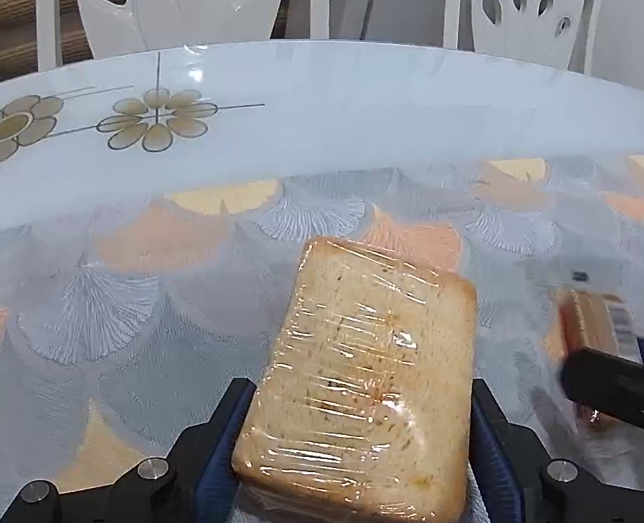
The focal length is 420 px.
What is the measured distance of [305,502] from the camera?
3.24 inches

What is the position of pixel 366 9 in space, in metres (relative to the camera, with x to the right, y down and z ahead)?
(0.094, -0.598, 0.870)

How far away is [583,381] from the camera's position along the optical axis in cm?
11.4

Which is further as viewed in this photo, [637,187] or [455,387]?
[637,187]

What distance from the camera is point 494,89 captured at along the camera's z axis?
343mm

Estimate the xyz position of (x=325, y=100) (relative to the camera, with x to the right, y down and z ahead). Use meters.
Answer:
(0.001, -0.110, 0.275)

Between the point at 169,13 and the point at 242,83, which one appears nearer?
the point at 242,83

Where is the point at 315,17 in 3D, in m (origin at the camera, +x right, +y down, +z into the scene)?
(-0.014, -0.309, 0.473)

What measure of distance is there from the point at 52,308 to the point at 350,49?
322 millimetres

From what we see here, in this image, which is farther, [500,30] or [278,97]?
[500,30]

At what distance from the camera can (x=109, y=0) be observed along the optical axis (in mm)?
387

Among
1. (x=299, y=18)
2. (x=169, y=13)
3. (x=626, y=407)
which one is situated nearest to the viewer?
(x=626, y=407)

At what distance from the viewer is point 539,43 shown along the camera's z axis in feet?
1.846

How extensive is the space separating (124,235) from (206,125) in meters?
0.104

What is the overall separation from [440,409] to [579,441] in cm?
8.3

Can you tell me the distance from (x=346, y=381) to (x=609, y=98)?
1.828 feet

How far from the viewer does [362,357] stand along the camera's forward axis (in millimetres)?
102

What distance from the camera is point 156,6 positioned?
0.404m

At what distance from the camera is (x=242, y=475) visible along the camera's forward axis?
3.26 inches

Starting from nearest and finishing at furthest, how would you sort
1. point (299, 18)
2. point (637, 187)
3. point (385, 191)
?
point (385, 191)
point (637, 187)
point (299, 18)

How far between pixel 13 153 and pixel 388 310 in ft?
0.815

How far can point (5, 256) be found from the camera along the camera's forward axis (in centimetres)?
15.0

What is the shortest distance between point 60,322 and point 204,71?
23.0 cm
